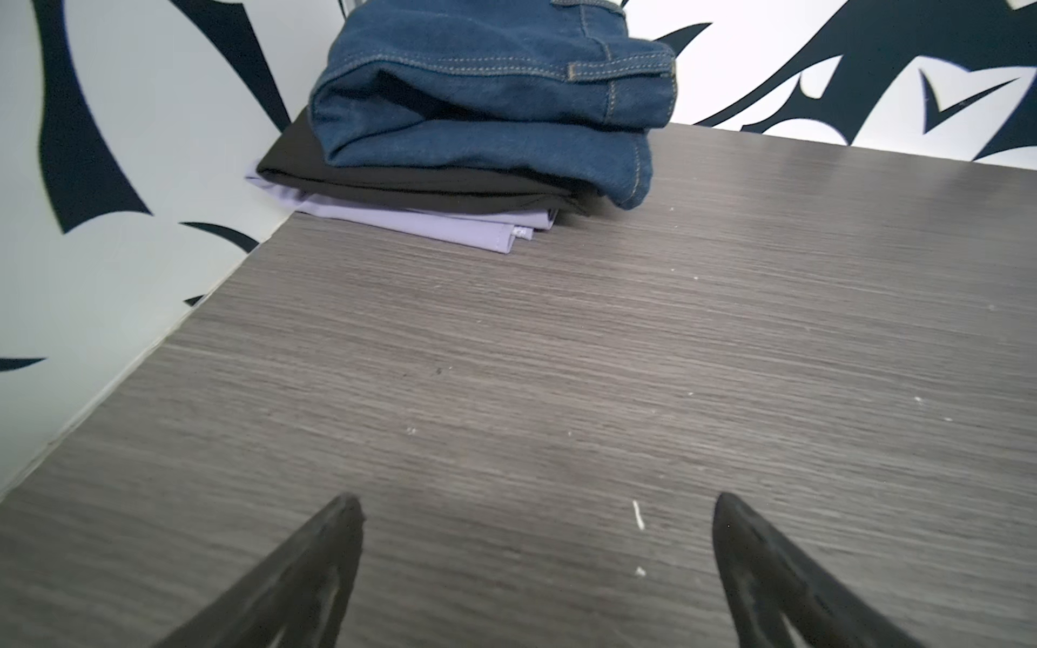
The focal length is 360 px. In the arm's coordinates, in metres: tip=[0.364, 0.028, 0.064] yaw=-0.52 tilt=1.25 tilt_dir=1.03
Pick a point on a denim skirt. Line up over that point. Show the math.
Denim skirt: at (489, 95)
Spot straight below the gripper: (520, 566)
Gap right in the image ≈ -0.025 m
Gap up in the image ≈ 0.202 m
Image right, in the arm's axes = (cos(yaw), sin(yaw)) = (cos(-0.52), sin(-0.52)) = (0.868, -0.497)
Image up, in the arm's axes = (-sin(yaw), cos(yaw)) = (0.497, 0.868)
Move = gap right × image right + gap up × image up = -0.025 × (0.868, -0.497) + 0.202 × (0.497, 0.868) = (0.079, 0.188) m
New position = tip + move = (0.364, 0.028) + (0.079, 0.188) = (0.443, 0.216) m
Distance to move = √(0.079² + 0.188²) = 0.204 m
Already lined up (within 0.02 m)? 0.204 ≥ 0.02, so no
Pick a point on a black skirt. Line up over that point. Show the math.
Black skirt: at (426, 183)
Spot straight below the gripper: (520, 566)
Gap right in the image ≈ -0.060 m
Gap up in the image ≈ 0.172 m
Image right, in the arm's axes = (cos(yaw), sin(yaw)) = (cos(-0.52), sin(-0.52)) = (0.868, -0.497)
Image up, in the arm's axes = (-sin(yaw), cos(yaw)) = (0.497, 0.868)
Move = gap right × image right + gap up × image up = -0.060 × (0.868, -0.497) + 0.172 × (0.497, 0.868) = (0.033, 0.179) m
New position = tip + move = (0.364, 0.028) + (0.033, 0.179) = (0.397, 0.207) m
Distance to move = √(0.033² + 0.179²) = 0.182 m
Already lined up (within 0.02 m)? 0.182 ≥ 0.02, so no
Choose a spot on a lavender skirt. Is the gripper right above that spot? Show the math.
Lavender skirt: at (448, 224)
Spot straight below the gripper: (520, 566)
Gap right in the image ≈ -0.051 m
Gap up in the image ≈ 0.177 m
Image right, in the arm's axes = (cos(yaw), sin(yaw)) = (cos(-0.52), sin(-0.52)) = (0.868, -0.497)
Image up, in the arm's axes = (-sin(yaw), cos(yaw)) = (0.497, 0.868)
Move = gap right × image right + gap up × image up = -0.051 × (0.868, -0.497) + 0.177 × (0.497, 0.868) = (0.044, 0.179) m
New position = tip + move = (0.364, 0.028) + (0.044, 0.179) = (0.408, 0.207) m
Distance to move = √(0.044² + 0.179²) = 0.184 m
Lined up (within 0.02 m)? 0.184 ≥ 0.02, so no
